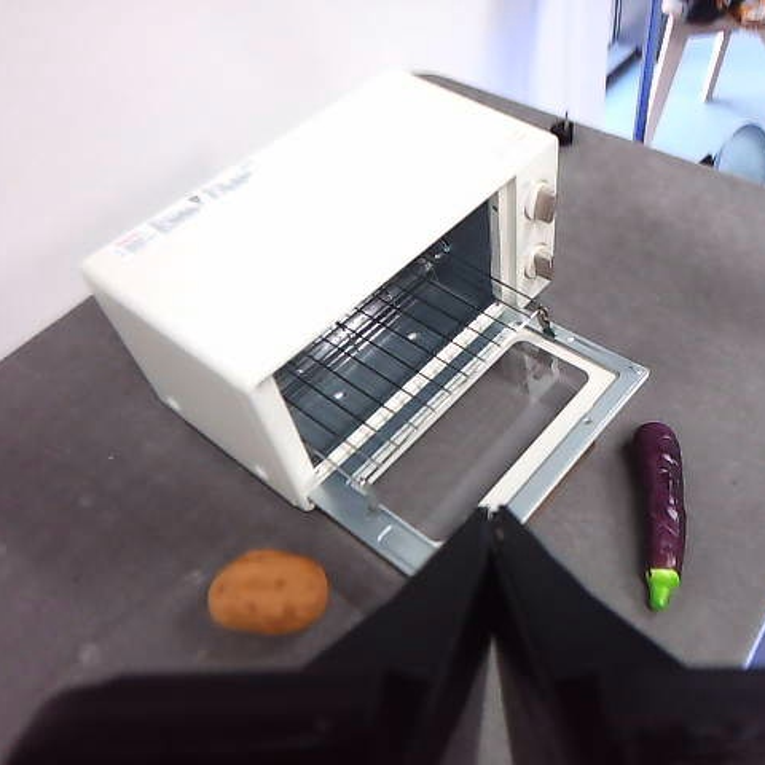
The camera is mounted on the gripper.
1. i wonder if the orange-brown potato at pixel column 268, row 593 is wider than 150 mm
No
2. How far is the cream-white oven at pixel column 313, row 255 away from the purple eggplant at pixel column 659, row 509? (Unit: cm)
34.6 cm
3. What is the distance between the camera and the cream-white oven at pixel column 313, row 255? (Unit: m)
0.552 m
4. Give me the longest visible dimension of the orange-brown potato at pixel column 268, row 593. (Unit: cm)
9.4 cm
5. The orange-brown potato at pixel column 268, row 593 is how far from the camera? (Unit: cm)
55.2 cm
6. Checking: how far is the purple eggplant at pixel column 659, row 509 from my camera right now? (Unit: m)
0.605 m
